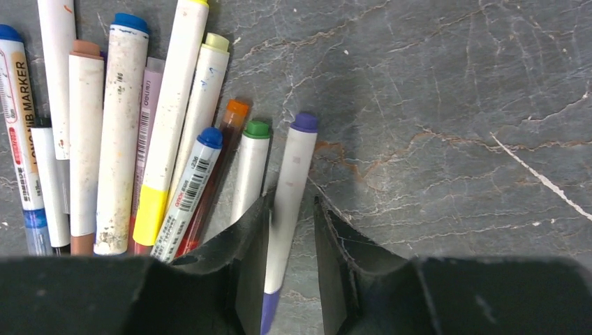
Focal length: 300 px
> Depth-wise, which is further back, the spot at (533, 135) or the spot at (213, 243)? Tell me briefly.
The spot at (533, 135).
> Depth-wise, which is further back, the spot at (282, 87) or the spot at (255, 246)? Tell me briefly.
The spot at (282, 87).
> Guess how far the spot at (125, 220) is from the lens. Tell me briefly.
Roughly 15 cm.
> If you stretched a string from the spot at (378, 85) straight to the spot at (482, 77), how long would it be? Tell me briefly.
Somewhere around 4 cm.
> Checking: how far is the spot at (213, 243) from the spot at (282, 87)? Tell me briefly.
Straight line: 8 cm.
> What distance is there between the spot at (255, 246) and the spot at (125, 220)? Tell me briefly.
~9 cm
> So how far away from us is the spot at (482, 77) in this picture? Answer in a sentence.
That's 13 cm.
